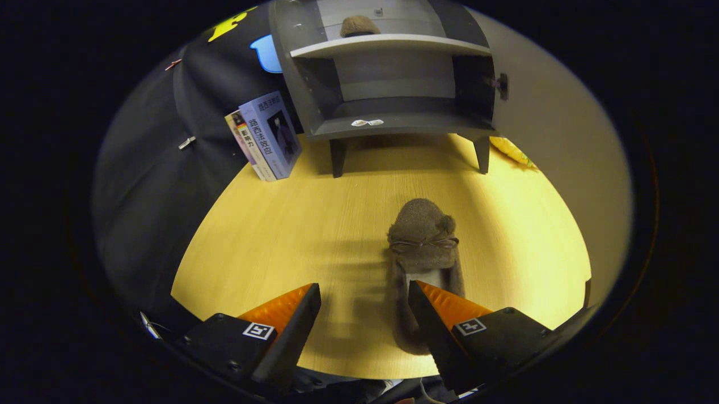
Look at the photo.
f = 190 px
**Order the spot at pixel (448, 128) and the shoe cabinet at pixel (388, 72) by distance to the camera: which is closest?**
spot at pixel (448, 128)

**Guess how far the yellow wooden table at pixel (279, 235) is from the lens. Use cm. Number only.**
32.5

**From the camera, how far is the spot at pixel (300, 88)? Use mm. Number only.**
258

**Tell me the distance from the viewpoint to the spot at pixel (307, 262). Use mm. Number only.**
274

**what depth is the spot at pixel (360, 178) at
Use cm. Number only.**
40.6

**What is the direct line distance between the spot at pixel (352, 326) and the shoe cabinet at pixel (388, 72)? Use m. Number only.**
0.679

